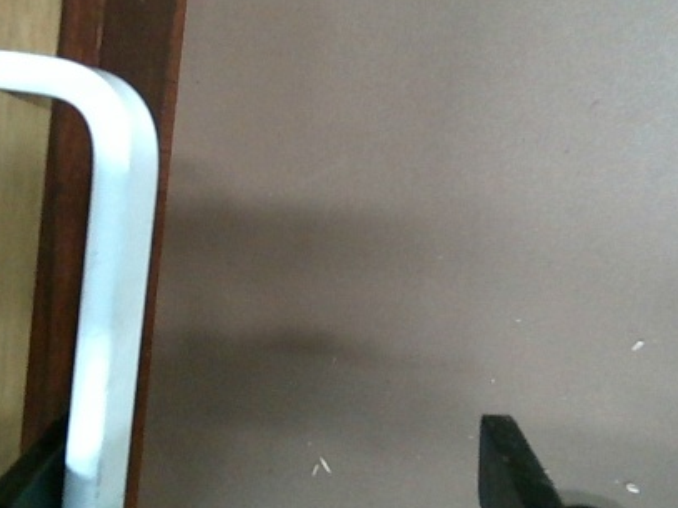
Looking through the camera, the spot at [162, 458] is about 294 millimeters away.
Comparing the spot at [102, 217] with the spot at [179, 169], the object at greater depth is the spot at [179, 169].
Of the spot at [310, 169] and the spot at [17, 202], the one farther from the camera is the spot at [310, 169].
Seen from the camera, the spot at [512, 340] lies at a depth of 251 millimeters.
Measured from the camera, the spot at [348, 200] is 259 millimeters away.
